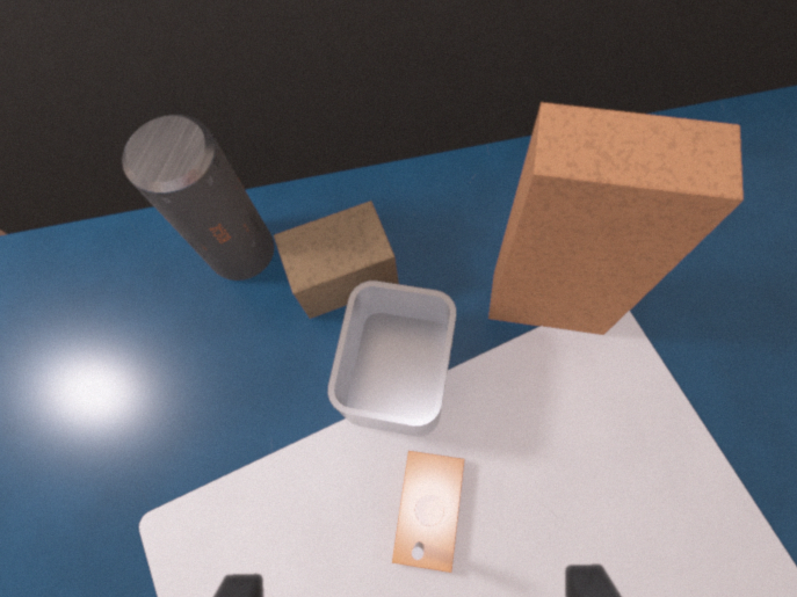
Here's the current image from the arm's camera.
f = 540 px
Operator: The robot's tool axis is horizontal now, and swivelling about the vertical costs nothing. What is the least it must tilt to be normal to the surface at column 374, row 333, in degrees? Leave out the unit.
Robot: 90
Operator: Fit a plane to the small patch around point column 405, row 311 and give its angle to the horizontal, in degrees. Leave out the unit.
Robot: 89
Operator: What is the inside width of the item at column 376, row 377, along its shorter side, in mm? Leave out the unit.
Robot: 64
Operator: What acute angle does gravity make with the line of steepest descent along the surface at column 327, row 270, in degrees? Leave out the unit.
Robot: 90
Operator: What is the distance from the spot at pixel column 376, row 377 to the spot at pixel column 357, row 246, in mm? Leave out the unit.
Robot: 95
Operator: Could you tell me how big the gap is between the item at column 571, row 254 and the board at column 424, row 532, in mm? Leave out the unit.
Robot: 105
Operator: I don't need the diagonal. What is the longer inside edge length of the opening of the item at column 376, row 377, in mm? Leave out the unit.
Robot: 82
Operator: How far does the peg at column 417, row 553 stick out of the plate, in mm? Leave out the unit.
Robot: 47
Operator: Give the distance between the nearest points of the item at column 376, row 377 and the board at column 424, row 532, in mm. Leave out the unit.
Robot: 11
